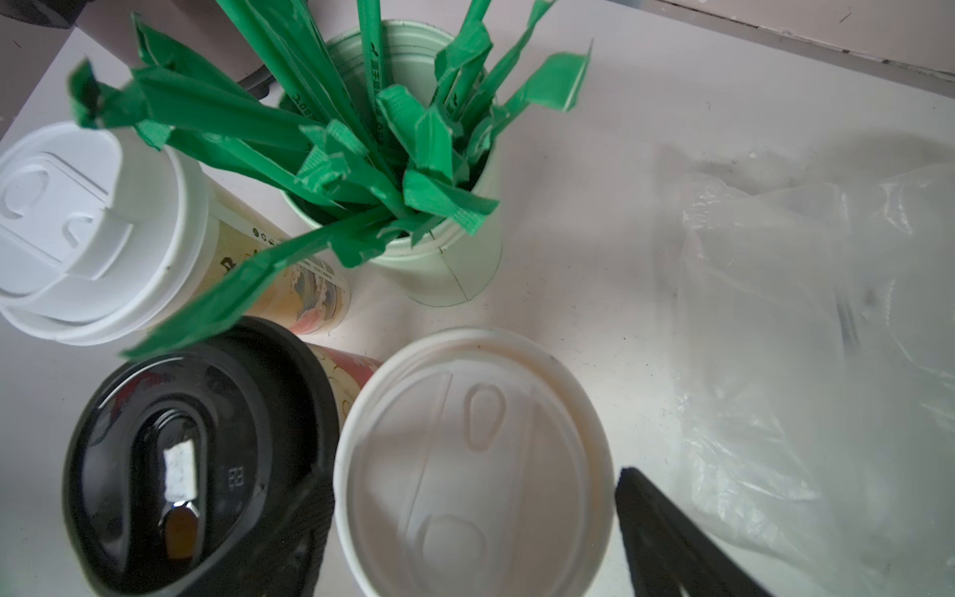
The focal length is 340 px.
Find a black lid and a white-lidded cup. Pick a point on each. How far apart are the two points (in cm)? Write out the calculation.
Black lid: at (204, 442), depth ≈ 10.4 cm
White-lidded cup: at (475, 469), depth ≈ 9.6 cm
Offset in the image plane ≈ 8.5 cm
Depth offset = 10.4 - 9.6 = 0.8 cm
Total distance = sqrt(offset in the image plane^2 + depth offset^2) = sqrt(8.5^2 + 0.8^2) = 8.5 cm
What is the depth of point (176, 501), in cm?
10.4
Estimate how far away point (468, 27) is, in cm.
12.5
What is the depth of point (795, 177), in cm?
28.5
